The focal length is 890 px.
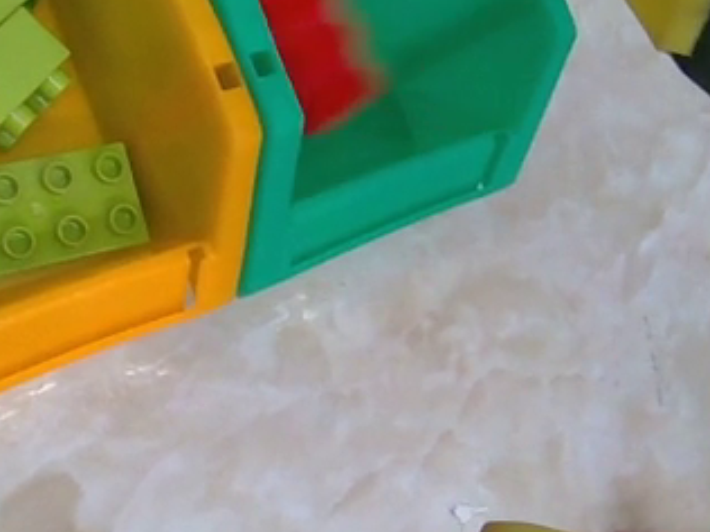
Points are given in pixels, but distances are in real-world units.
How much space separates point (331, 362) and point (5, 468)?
11.7cm

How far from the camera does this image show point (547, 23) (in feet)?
0.939

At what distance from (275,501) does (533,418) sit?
4.60 inches

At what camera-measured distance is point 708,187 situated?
0.438 m

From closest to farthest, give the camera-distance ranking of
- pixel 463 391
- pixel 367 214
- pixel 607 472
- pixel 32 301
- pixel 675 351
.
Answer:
1. pixel 32 301
2. pixel 367 214
3. pixel 463 391
4. pixel 607 472
5. pixel 675 351

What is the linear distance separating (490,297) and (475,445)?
0.189 ft

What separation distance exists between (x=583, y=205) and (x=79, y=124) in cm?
22.0

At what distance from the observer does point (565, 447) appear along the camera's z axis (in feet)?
1.206

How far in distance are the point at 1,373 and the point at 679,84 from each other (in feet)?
1.133

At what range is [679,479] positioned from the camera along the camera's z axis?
39.9 centimetres

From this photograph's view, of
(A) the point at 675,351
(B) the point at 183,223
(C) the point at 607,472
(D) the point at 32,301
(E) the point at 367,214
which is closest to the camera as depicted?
(D) the point at 32,301

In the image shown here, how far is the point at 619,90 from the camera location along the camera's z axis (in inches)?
16.37

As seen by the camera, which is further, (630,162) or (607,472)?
(630,162)

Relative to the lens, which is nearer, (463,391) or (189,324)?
(189,324)

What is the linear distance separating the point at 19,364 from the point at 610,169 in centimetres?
27.7

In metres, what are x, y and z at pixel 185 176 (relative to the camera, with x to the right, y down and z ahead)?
(-0.047, -0.025, 0.242)

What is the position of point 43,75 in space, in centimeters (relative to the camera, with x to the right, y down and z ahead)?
(-8.8, -5.4, 23.9)

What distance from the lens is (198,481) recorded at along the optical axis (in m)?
0.283

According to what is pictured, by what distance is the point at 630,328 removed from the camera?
397 mm

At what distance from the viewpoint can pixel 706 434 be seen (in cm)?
41.2

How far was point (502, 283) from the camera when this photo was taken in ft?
1.190

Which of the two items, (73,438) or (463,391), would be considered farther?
(463,391)

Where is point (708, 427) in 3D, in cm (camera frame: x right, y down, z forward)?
(15.3, 7.0, 41.3)
